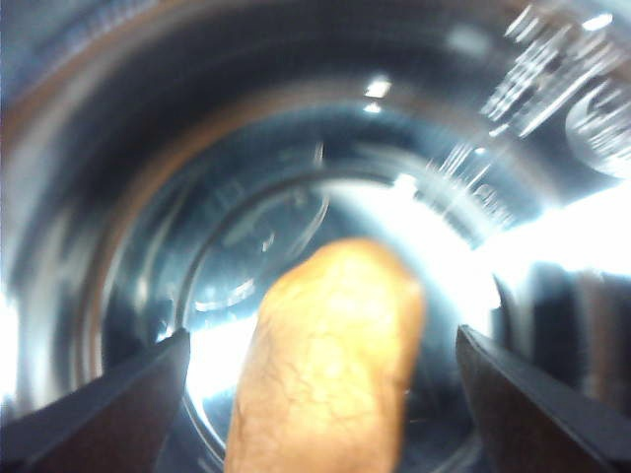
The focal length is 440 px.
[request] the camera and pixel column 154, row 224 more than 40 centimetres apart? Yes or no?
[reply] no
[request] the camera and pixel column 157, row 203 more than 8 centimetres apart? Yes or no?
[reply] yes
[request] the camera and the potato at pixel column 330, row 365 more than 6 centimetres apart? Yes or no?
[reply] yes
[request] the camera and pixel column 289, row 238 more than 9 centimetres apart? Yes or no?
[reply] yes
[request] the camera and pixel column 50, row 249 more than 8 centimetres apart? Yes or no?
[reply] yes
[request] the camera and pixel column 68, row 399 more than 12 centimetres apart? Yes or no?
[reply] no
